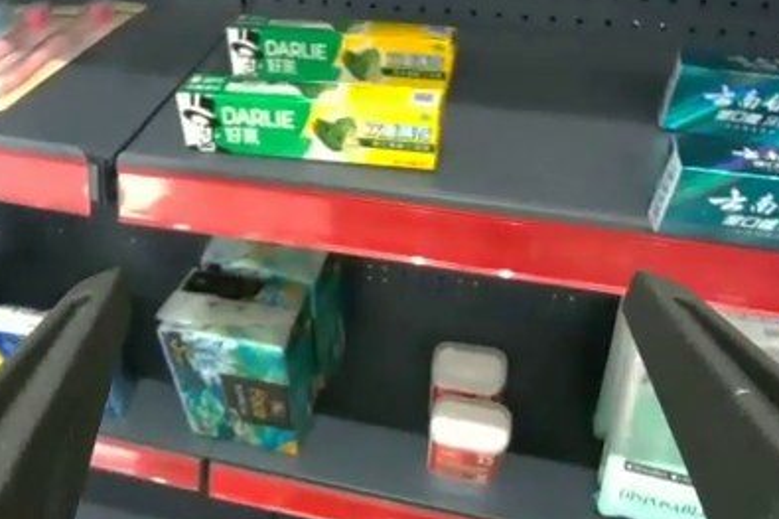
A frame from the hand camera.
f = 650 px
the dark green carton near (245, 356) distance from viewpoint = 0.61 meters
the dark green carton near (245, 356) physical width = 0.16 meters
